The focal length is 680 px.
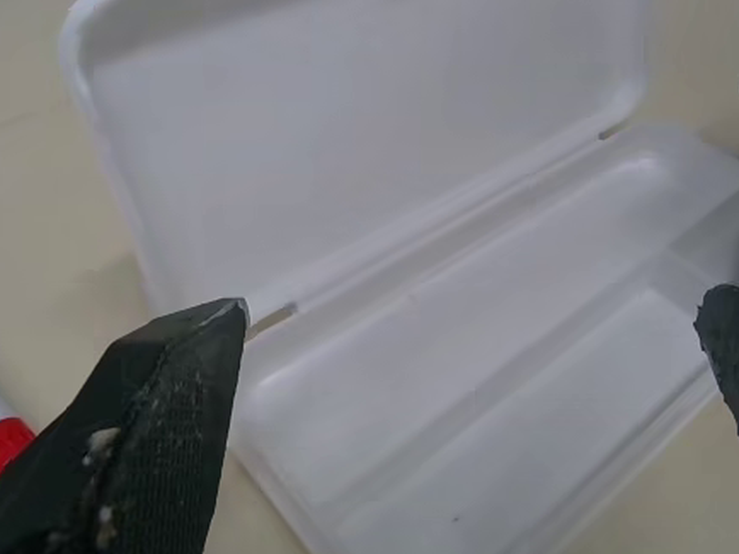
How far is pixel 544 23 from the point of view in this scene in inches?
8.37

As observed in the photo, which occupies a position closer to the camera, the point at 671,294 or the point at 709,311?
the point at 709,311

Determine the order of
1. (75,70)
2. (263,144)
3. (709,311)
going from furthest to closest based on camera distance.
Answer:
1. (263,144)
2. (75,70)
3. (709,311)

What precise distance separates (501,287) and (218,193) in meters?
0.10

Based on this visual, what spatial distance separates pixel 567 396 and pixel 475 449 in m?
0.03

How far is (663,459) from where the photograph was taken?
0.579 ft

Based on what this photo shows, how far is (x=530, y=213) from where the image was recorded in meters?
0.24

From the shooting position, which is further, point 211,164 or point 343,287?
point 343,287

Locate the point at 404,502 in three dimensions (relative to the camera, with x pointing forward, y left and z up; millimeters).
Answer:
(169, -9, -56)

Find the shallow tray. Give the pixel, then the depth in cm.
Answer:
[506, 409], 18.7 cm

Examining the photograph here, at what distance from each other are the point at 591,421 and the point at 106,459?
0.15 meters

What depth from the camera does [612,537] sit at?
0.533 feet

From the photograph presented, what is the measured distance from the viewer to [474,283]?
21.6 cm

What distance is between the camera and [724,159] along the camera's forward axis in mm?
260

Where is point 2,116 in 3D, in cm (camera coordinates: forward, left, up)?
(27.1, 14.4, 6.3)

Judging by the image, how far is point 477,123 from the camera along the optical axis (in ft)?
0.71

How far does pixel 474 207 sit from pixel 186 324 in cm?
16.1

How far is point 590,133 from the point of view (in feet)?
0.86
